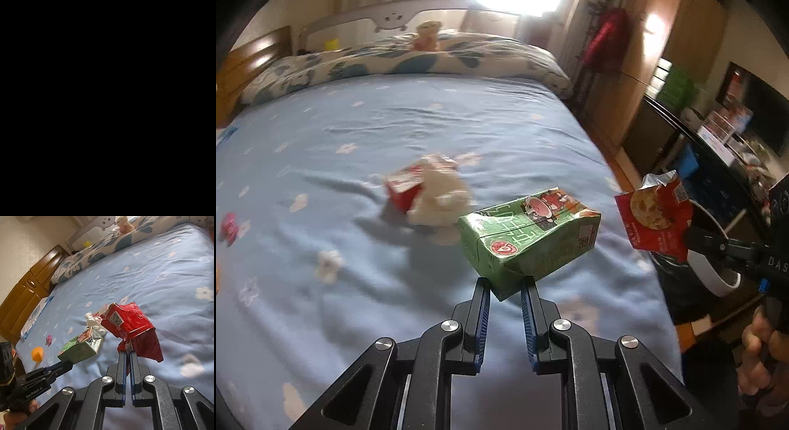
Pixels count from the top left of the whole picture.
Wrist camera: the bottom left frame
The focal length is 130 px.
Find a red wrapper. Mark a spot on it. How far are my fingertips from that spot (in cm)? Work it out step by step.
Where the fingertips would meet: at (127, 357), depth ≈ 12.9 cm
Red wrapper: at (133, 332), depth ≈ 12.6 cm
Forward = object depth - fingertip depth = 12.6 - 12.9 = -0.3 cm
Right of the fingertips ≈ 0.6 cm
Down from the fingertips ≈ -2.6 cm
Distance = √(forward² + right² + down²) = √((-0.3)² + 0.6² + (-2.6)²) = 2.7 cm
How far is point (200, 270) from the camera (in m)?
0.27
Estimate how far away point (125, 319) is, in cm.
13.1
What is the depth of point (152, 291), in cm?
31.5
